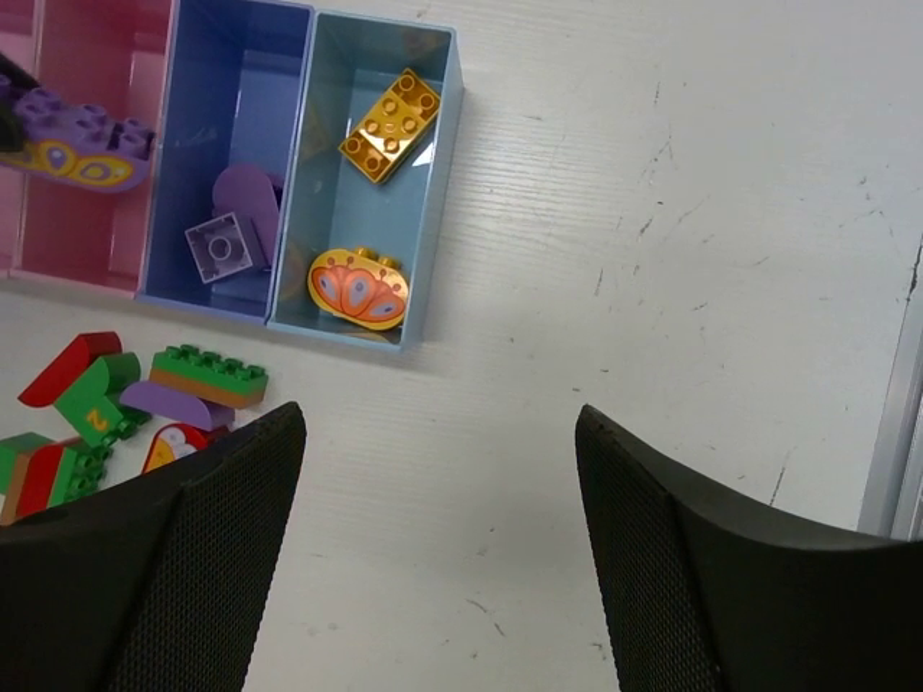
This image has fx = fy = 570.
from the fingertips, is the green lego at [88, 404] under 0.2 m away
Answer in JSON.
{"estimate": false}
For the light blue plastic bin at [335, 209], what's the left/right correction for the gripper in m? Answer in JSON. Positive means right.
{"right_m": -0.077}
